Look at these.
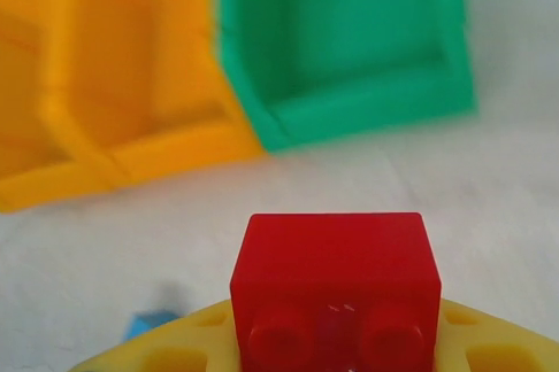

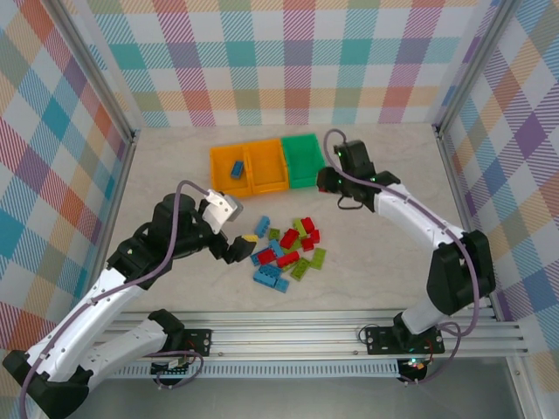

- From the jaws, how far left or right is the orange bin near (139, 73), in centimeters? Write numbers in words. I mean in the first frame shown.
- left: fifteen centimetres
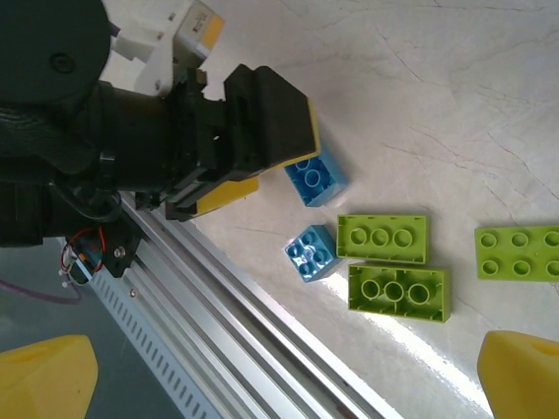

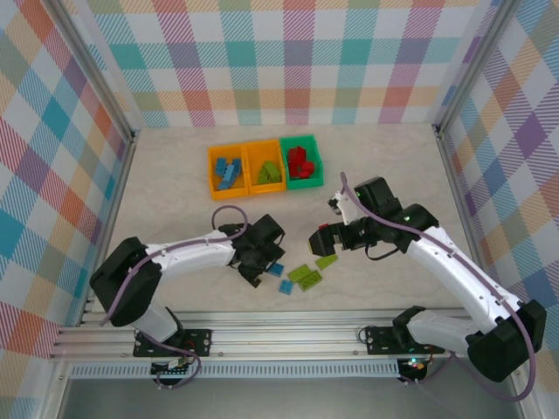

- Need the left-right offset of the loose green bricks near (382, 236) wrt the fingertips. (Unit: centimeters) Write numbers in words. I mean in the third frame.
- right: seven centimetres
